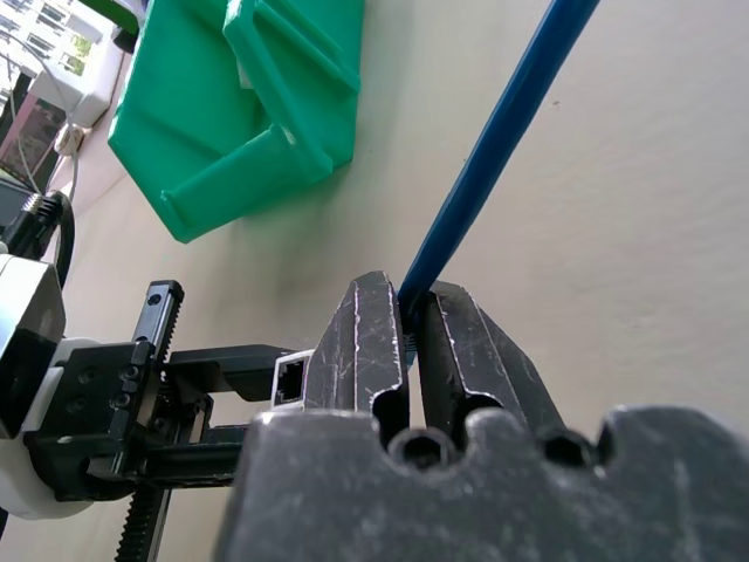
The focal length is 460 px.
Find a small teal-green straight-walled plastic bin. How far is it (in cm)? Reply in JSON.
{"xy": [214, 143], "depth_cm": 27.4}
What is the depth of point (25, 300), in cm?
11.8
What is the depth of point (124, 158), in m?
0.24
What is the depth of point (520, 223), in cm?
14.7
